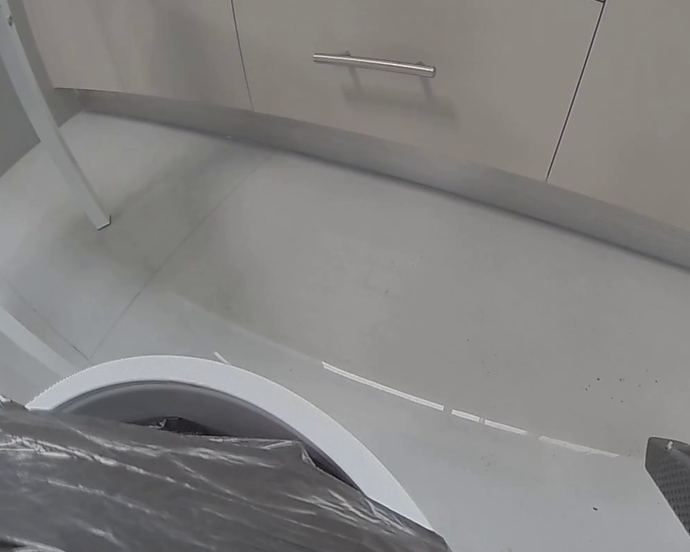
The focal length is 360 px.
Prompt: I'd like to know how much farther the spot at pixel x=184, y=200 is than the spot at pixel x=624, y=178 from where the camera is.
Response: Something like 30.3 centimeters.

Prompt: Please tell me the depth of the spot at pixel x=412, y=207 as seen from the camera.
Response: 54.8 centimeters, roughly.

Prompt: Please tell me the depth of the spot at pixel x=158, y=154 as seen from the camera.
Response: About 73.5 centimeters.

Prompt: How far is the spot at pixel x=533, y=5 from the spot at pixel x=412, y=207?
Response: The distance is about 33.4 centimeters.

Prompt: Give the depth of the spot at pixel x=167, y=338 relative to the camera.
Response: 46.2 centimeters.

Prompt: depth check: the spot at pixel x=533, y=5 vs the spot at pixel x=395, y=219, which is farther
Response: Looks like the spot at pixel x=395, y=219.

